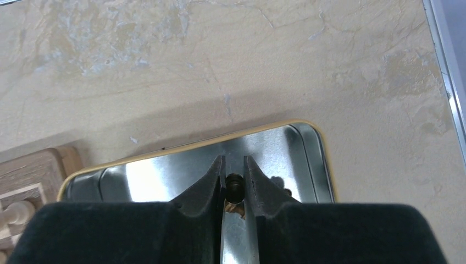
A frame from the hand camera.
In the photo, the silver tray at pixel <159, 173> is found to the left of the gripper.
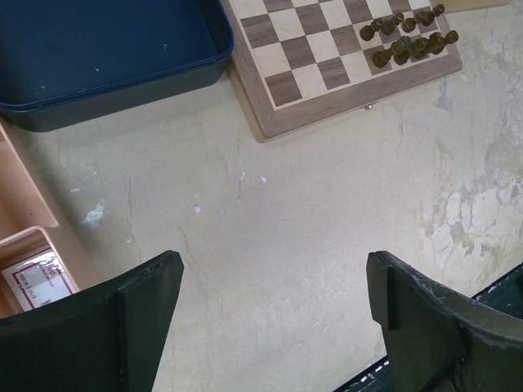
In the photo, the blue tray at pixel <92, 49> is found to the left of the gripper.
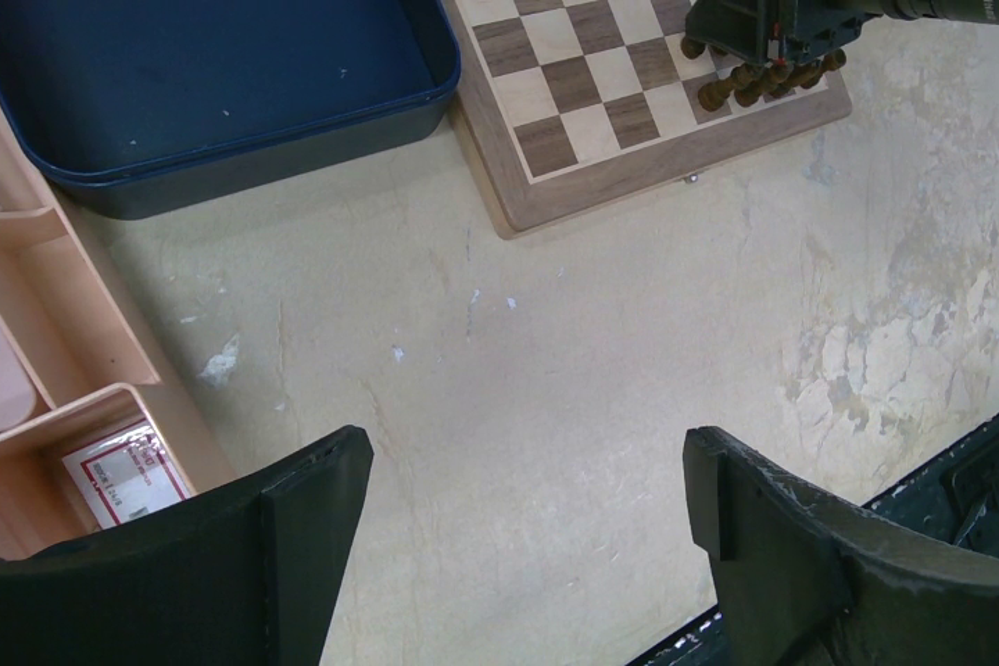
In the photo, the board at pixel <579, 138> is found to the right of the gripper.
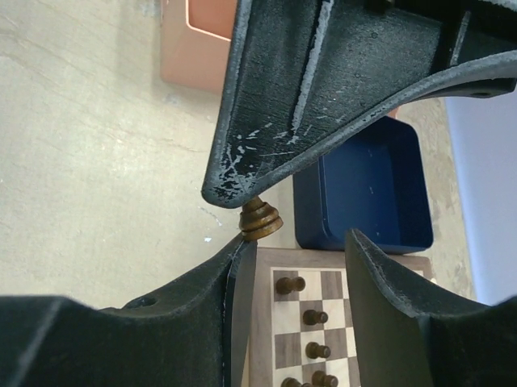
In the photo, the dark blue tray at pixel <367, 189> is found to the right of the gripper.
